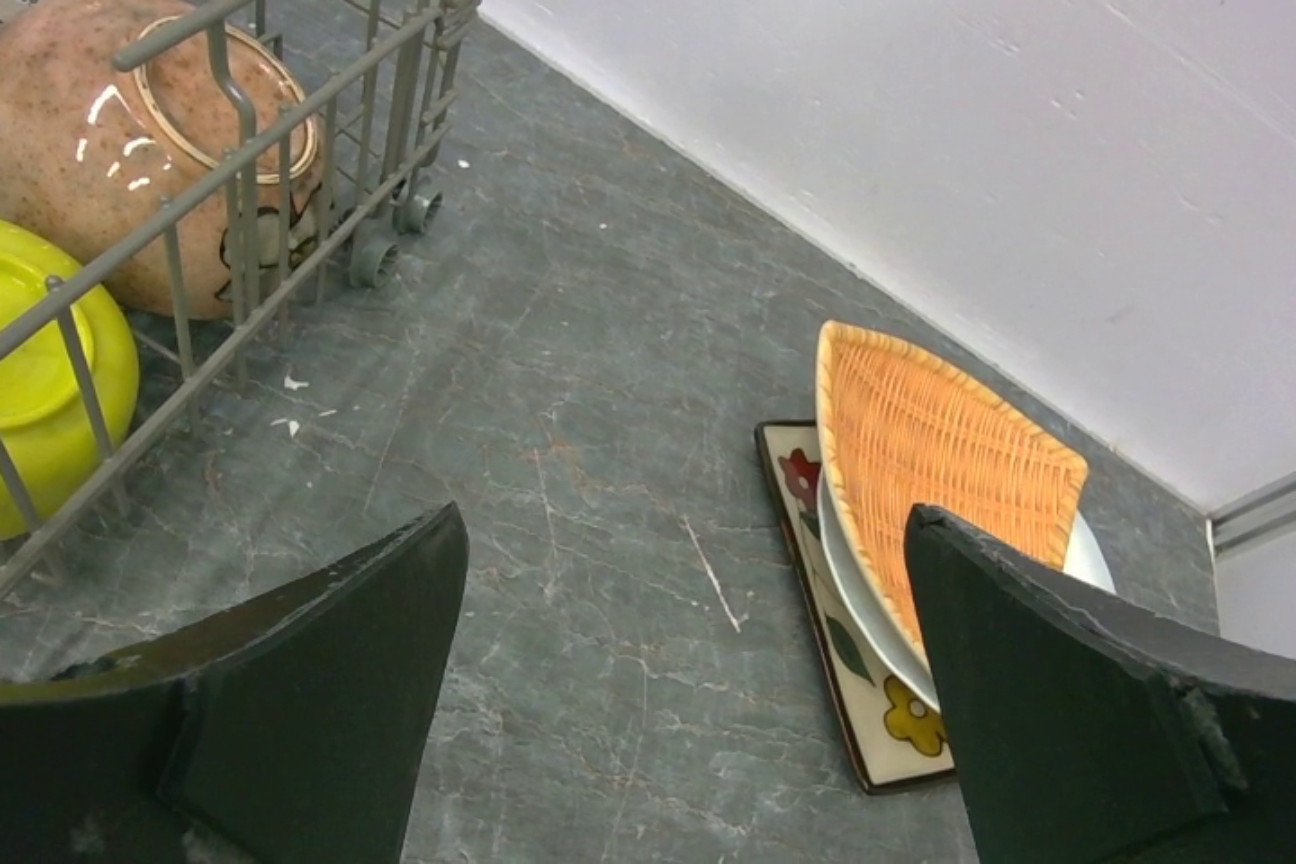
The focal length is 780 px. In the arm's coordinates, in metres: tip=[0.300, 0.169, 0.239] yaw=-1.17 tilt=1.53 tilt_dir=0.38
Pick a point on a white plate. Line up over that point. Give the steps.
White plate: pixel (906, 657)
Where the gripper would land: (467, 778)
Offset right in the picture ≈ 0.186 m
Offset up in the picture ≈ 0.058 m
Picture right, in the arm's axes = (cos(yaw), sin(yaw)) = (cos(-1.17), sin(-1.17)) = (0.390, -0.921)
Picture up, in the arm's axes = (-sin(yaw), cos(yaw)) = (0.921, 0.390)
Move = offset right · picture right + offset up · picture up = 0.186 · (0.390, -0.921) + 0.058 · (0.921, 0.390) = (0.126, -0.149) m
Target = tip + move = (0.300, 0.169) + (0.126, -0.149) = (0.426, 0.020) m
Length of the move = √(0.126² + (-0.149)²) = 0.195 m
Lined up to begin with (within 0.02 m)? 0.195 ≥ 0.02, so no
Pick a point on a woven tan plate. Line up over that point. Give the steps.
Woven tan plate: pixel (927, 440)
Where the gripper would land: (467, 778)
Offset right in the picture ≈ 0.230 m
Offset up in the picture ≈ 0.199 m
Picture right, in the arm's axes = (cos(yaw), sin(yaw)) = (cos(-1.17), sin(-1.17)) = (0.390, -0.921)
Picture up, in the arm's axes = (-sin(yaw), cos(yaw)) = (0.921, 0.390)
Move = offset right · picture right + offset up · picture up = 0.230 · (0.390, -0.921) + 0.199 · (0.921, 0.390) = (0.273, -0.134) m
Target = tip + move = (0.300, 0.169) + (0.273, -0.134) = (0.573, 0.035) m
Length of the move = √(0.273² + (-0.134)²) = 0.304 m
Lined up to begin with (within 0.02 m)? 0.304 ≥ 0.02, so no
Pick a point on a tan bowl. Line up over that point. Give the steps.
Tan bowl: pixel (94, 139)
Where the gripper would land: (467, 778)
Offset right in the picture ≈ -0.177 m
Offset up in the picture ≈ 0.163 m
Picture right, in the arm's axes = (cos(yaw), sin(yaw)) = (cos(-1.17), sin(-1.17)) = (0.390, -0.921)
Picture up, in the arm's axes = (-sin(yaw), cos(yaw)) = (0.921, 0.390)
Move = offset right · picture right + offset up · picture up = -0.177 · (0.390, -0.921) + 0.163 · (0.921, 0.390) = (0.081, 0.227) m
Target = tip + move = (0.300, 0.169) + (0.081, 0.227) = (0.381, 0.396) m
Length of the move = √(0.081² + 0.227²) = 0.241 m
Lined up to begin with (within 0.02 m)? 0.241 ≥ 0.02, so no
